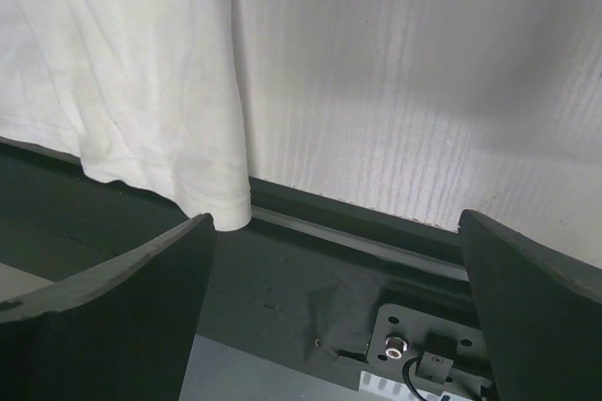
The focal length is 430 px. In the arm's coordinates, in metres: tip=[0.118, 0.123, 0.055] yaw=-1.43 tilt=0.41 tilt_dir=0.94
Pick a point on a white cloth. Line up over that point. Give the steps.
White cloth: at (111, 62)
Where the gripper would land: (369, 154)
Gap right in the picture ≈ -0.123 m
Gap up in the picture ≈ 0.030 m
Picture right, in the arm's axes = (cos(yaw), sin(yaw)) = (cos(-1.43), sin(-1.43)) = (0.140, -0.990)
Picture up, in the arm's axes = (-sin(yaw), cos(yaw)) = (0.990, 0.140)
Move = gap right * picture right + gap up * picture up = -0.123 * (0.140, -0.990) + 0.030 * (0.990, 0.140) = (0.012, 0.126) m
New position = tip + move = (0.118, 0.123) + (0.012, 0.126) = (0.130, 0.249) m
Length of the move = sqrt(0.012^2 + 0.126^2) = 0.127 m
Lined up before moving (within 0.02 m)? 0.127 >= 0.02, so no
